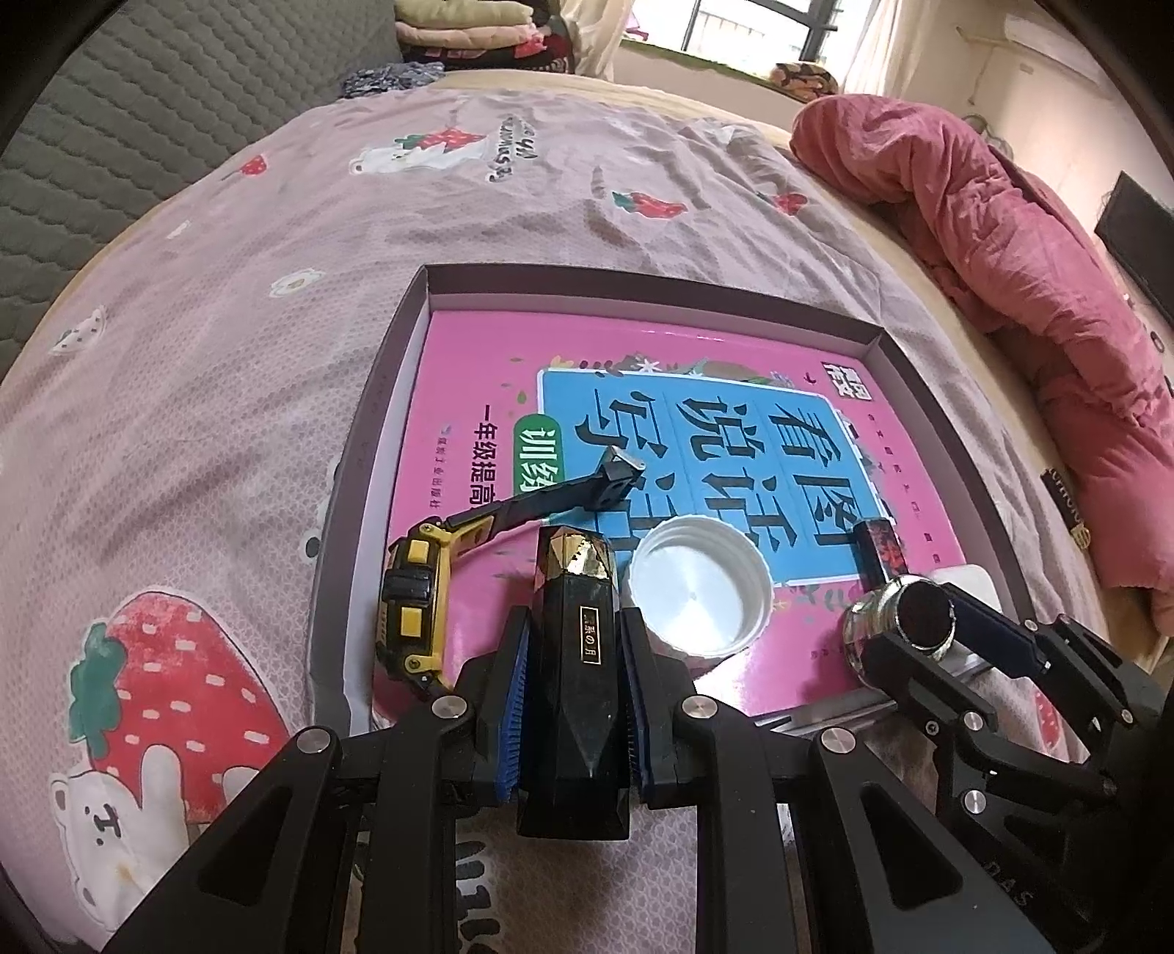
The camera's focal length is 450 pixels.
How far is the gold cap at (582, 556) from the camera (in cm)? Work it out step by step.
Actual size ≈ 2.1 cm
Edge pixels: (537, 557), (613, 556)
Size in the image = √((613 − 537)² + (557 − 556)²) = 76 px
Depth = focal length × actual size ÷ size in the image = 450 × 2.1 ÷ 76 = 12.4 cm
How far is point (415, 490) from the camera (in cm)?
16.2
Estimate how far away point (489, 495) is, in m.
0.166
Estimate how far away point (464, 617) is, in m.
0.139
